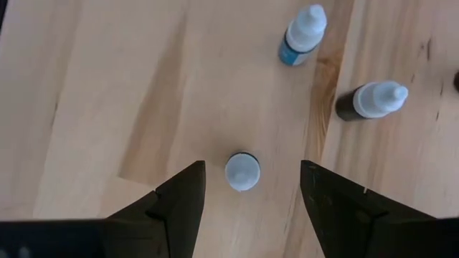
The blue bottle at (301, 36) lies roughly 0.066 m from the fingertips.
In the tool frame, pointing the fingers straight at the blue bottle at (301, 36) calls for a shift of 0.022 m right and 0.058 m up.
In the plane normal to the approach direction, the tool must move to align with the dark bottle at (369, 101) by 0.054 m right and 0.030 m up.
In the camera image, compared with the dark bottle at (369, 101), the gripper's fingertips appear lower.
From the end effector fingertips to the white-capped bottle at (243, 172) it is 0.007 m.
